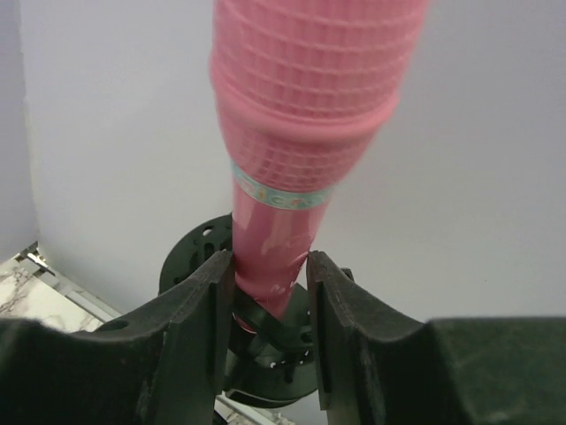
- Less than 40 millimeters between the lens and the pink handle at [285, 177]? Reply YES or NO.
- NO
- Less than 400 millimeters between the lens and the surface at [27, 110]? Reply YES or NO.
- YES
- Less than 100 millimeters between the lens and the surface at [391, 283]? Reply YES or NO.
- NO
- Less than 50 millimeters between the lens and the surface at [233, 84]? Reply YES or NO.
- NO
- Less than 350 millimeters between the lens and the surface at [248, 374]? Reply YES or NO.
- YES
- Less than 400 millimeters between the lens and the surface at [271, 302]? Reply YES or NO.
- YES
